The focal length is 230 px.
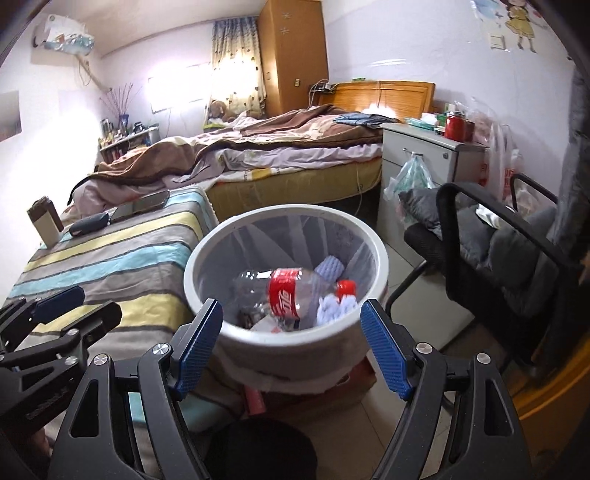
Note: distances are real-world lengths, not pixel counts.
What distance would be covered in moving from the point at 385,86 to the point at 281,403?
166.4 centimetres

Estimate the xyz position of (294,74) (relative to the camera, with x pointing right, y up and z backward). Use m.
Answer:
(0.061, 1.702, -1.810)

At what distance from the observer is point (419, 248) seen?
0.46m

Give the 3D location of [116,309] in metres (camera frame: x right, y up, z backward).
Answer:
(-0.119, -0.045, -0.119)

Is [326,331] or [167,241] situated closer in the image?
[326,331]

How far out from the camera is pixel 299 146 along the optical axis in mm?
970

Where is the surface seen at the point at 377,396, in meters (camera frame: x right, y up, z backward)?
(0.248, -0.423, -0.501)

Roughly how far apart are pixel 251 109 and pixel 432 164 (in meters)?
2.55

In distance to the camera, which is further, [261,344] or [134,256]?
[134,256]

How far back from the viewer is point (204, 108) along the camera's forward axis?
2.35 m

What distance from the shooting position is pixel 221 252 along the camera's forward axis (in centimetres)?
31.5

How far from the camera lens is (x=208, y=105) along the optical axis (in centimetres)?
227.5

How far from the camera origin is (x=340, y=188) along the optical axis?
0.96 metres

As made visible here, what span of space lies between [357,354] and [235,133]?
69.72 inches

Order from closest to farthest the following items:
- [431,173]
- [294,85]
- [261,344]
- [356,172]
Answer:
1. [261,344]
2. [431,173]
3. [356,172]
4. [294,85]

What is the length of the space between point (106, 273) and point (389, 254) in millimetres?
1054

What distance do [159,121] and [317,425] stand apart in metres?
3.25

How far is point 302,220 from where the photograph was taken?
1.178 feet

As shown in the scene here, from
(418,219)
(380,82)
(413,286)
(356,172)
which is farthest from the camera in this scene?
(380,82)

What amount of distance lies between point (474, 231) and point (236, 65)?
118.37 inches

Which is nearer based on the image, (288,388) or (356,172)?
(288,388)

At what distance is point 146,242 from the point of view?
316mm

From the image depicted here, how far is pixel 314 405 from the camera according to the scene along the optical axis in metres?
0.36
